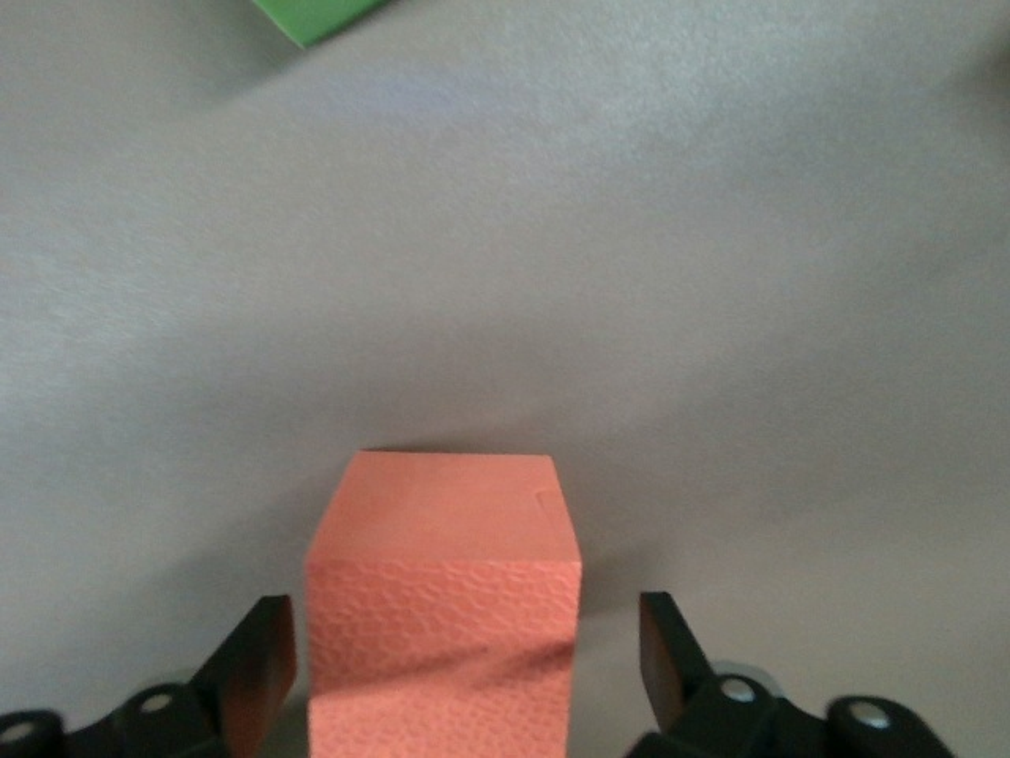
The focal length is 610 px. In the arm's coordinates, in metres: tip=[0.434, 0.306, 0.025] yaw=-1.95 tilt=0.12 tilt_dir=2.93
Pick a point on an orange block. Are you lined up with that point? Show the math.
Orange block: at (444, 567)
Going straight down, the gripper lands at: (468, 603)
Offset right in the image ≈ -0.004 m
Offset up in the image ≈ 0.031 m
Image right, in the arm's axes = (cos(yaw), sin(yaw)) = (cos(-1.95), sin(-1.95)) = (-0.370, -0.929)
Image up, in the arm's axes = (-sin(yaw), cos(yaw)) = (0.929, -0.370)
Move = offset right * image right + offset up * image up = -0.004 * (-0.370, -0.929) + 0.031 * (0.929, -0.370) = (0.030, -0.008) m
Goal = tip + move = (0.434, 0.306) + (0.030, -0.008) = (0.464, 0.298) m
Length of the move = sqrt(0.030^2 + (-0.008)^2) = 0.031 m
Lined up (within 0.02 m)? 0.031 >= 0.02, so no
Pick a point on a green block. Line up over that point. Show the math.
Green block: at (321, 24)
Going straight down, the gripper lands at: (468, 603)
Offset right in the image ≈ -0.033 m
Offset up in the image ≈ 0.147 m
Image right, in the arm's axes = (cos(yaw), sin(yaw)) = (cos(-1.95), sin(-1.95)) = (-0.370, -0.929)
Image up, in the arm's axes = (-sin(yaw), cos(yaw)) = (0.929, -0.370)
Move = offset right * image right + offset up * image up = -0.033 * (-0.370, -0.929) + 0.147 * (0.929, -0.370) = (0.149, -0.024) m
Goal = tip + move = (0.434, 0.306) + (0.149, -0.024) = (0.583, 0.282) m
Length of the move = sqrt(0.149^2 + (-0.024)^2) = 0.151 m
Already lined up (within 0.02 m)? 0.151 >= 0.02, so no
